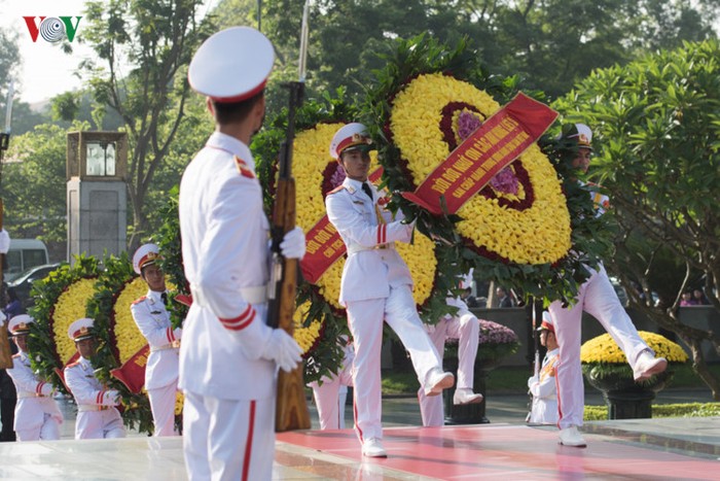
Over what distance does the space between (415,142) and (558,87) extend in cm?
2647

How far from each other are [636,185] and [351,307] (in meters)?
6.45

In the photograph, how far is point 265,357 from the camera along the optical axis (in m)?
4.64

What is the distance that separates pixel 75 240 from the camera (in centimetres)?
2314

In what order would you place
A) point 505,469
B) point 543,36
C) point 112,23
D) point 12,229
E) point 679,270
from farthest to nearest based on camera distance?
point 12,229
point 543,36
point 112,23
point 679,270
point 505,469

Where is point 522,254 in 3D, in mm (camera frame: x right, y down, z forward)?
(1030, 92, 8258)

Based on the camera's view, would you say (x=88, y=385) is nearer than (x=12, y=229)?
Yes

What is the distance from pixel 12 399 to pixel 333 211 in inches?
291

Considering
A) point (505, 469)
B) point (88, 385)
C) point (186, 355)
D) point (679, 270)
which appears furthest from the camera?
point (679, 270)

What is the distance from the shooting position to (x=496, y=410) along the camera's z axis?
19344 millimetres

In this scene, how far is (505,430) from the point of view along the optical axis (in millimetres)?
10109

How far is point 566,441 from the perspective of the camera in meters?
9.05

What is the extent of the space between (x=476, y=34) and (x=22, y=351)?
21374 mm

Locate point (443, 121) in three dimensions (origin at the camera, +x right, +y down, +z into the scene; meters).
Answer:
(0.55, -0.79, 8.57)

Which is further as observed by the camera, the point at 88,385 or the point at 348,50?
the point at 348,50

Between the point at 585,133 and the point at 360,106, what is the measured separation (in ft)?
5.10

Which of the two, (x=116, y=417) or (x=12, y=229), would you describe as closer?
(x=116, y=417)

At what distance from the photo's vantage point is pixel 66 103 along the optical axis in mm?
31828

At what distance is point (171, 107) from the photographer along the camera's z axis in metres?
45.2

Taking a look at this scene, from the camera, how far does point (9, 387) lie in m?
14.3

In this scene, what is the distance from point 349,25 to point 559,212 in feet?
82.0

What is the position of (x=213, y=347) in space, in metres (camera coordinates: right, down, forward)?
(-0.53, 0.39, 4.68)

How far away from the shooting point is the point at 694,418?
11.5 meters
